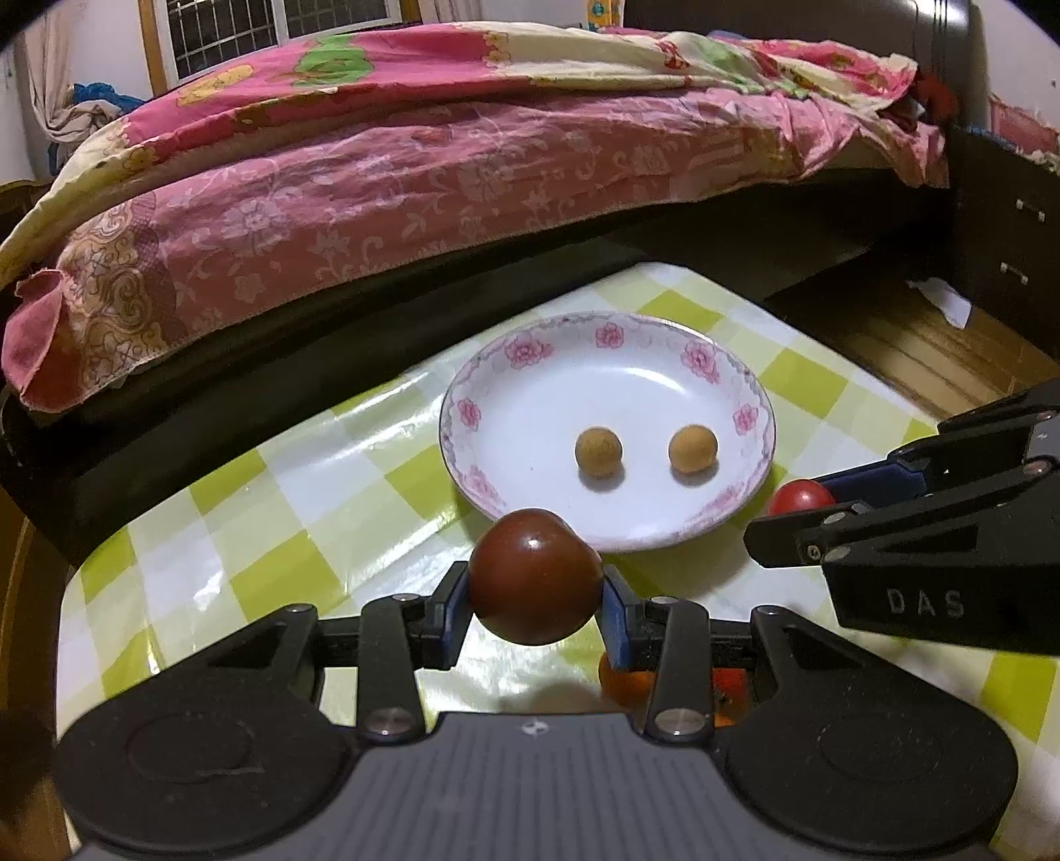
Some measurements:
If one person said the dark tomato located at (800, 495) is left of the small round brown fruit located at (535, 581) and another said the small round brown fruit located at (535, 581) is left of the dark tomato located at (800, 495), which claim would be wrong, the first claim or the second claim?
the first claim

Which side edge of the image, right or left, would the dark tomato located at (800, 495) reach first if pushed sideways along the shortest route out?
right

